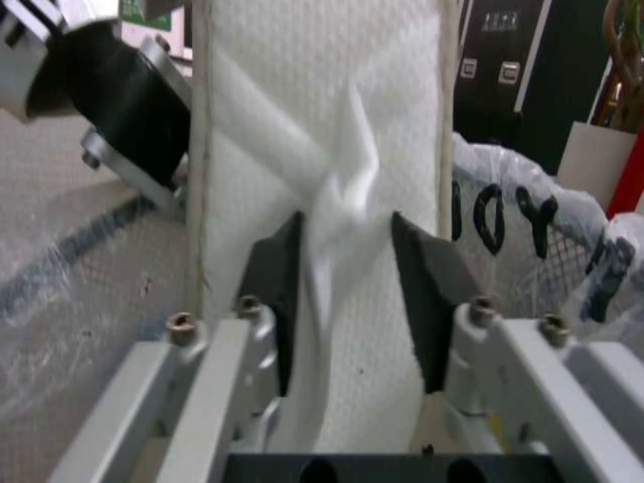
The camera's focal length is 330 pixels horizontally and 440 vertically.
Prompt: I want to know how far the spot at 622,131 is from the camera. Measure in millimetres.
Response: 1495 mm

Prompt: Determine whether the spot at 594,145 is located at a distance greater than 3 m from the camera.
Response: no

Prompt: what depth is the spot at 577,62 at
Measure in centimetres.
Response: 221.3 cm

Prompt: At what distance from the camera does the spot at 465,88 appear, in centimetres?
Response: 255.3 cm

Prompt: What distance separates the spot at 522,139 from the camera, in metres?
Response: 2.256 m

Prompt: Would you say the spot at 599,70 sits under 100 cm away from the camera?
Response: no

